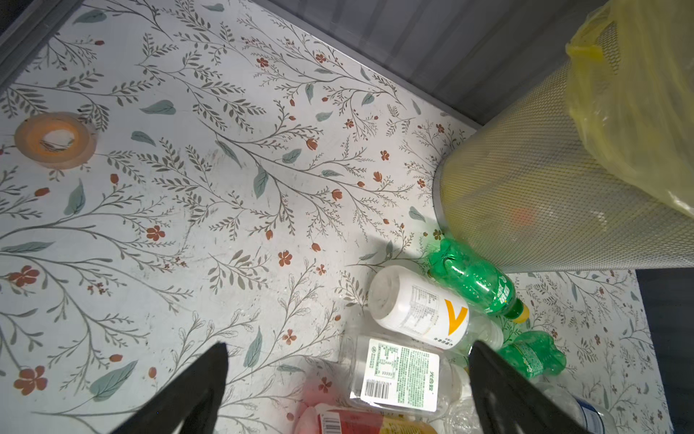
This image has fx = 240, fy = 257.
Which side edge of the image is the tan tape roll near (x=63, y=160) not close to, left or right?
right
Which half, bottom or top, does the orange label near (x=454, y=321) occupy after the frame is given a three-quarter turn clockwise?
top
In this photo, which way should my eyes move to go from the orange label near (x=454, y=321) to the tan tape roll near (x=63, y=160), left or right?
left
